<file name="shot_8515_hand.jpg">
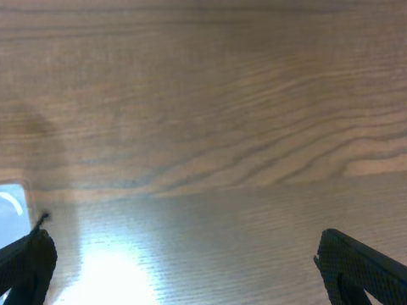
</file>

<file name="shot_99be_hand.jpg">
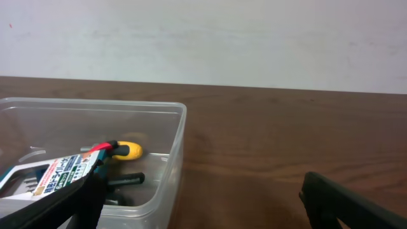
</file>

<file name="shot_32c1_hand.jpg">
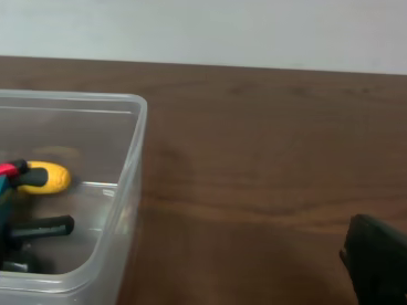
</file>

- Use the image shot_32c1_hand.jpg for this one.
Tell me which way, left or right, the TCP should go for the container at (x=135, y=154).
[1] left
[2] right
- [1] left
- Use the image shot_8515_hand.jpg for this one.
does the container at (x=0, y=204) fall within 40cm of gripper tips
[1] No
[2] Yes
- [2] Yes
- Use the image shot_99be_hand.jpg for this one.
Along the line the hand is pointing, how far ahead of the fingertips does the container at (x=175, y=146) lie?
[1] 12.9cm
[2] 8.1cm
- [1] 12.9cm
